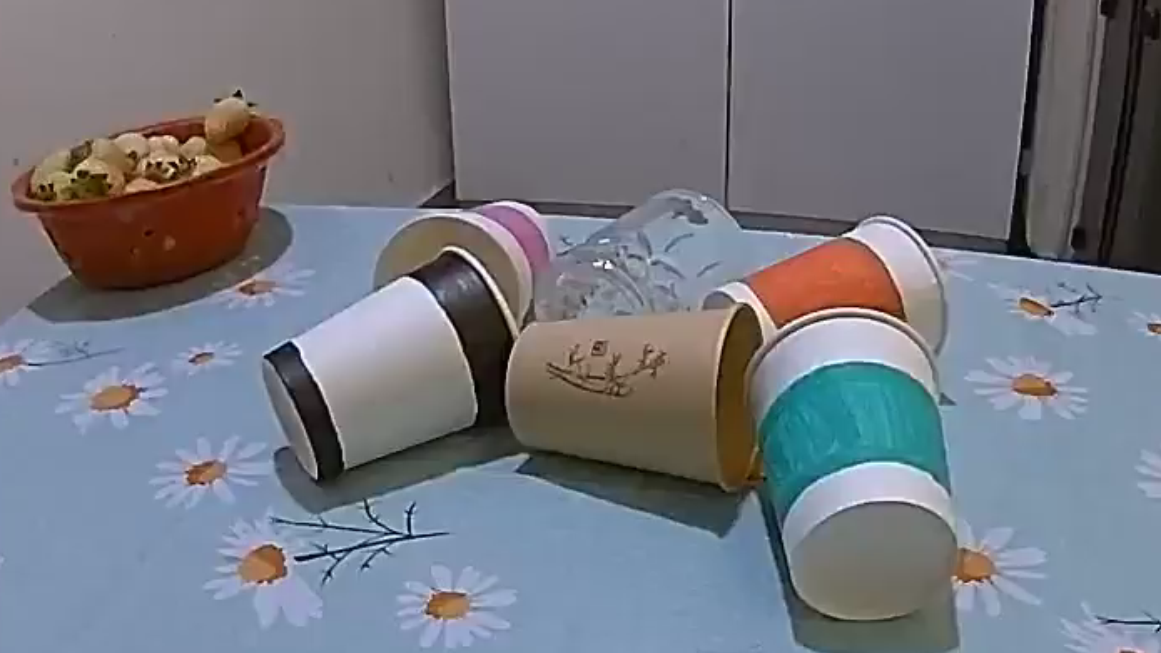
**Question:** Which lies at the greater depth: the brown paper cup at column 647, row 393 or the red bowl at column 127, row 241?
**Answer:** the red bowl

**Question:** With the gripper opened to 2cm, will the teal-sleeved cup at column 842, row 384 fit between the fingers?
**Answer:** no

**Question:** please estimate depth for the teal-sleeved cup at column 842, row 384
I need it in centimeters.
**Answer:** approx. 33.3cm

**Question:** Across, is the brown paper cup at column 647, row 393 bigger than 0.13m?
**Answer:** no

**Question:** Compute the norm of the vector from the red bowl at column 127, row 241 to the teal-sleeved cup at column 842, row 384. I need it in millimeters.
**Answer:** approx. 438mm

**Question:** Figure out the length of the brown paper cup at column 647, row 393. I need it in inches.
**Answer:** approx. 3.6in

